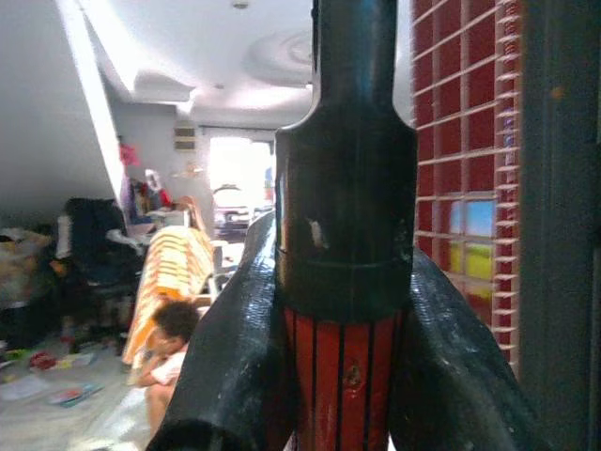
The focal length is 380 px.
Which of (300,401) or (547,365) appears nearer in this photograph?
(300,401)

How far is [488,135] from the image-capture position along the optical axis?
46.7 centimetres

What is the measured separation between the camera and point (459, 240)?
19.41 inches

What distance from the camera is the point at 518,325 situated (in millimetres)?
432

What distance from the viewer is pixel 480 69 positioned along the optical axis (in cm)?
47.7

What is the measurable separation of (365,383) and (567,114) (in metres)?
0.499

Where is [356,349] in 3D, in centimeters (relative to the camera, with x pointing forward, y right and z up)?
(6.0, 0.9, -1.9)

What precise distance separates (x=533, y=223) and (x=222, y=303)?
1.501ft

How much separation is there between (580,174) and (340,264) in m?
0.497

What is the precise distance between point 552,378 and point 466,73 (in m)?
0.385

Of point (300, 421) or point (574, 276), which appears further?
point (574, 276)

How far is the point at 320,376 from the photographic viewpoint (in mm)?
62

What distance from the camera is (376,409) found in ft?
0.208

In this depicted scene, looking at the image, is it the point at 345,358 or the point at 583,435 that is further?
the point at 583,435

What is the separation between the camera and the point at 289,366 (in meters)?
0.062

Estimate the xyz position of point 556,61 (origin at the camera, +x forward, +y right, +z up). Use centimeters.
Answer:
(43.4, 29.1, 18.9)

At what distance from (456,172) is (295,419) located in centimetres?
49.6

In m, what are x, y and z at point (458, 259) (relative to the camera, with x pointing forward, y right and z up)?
(0.493, 0.203, -0.043)

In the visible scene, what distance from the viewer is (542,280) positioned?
0.426 m

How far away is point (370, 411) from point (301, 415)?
0.012 m

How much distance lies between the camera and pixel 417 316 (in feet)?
0.197
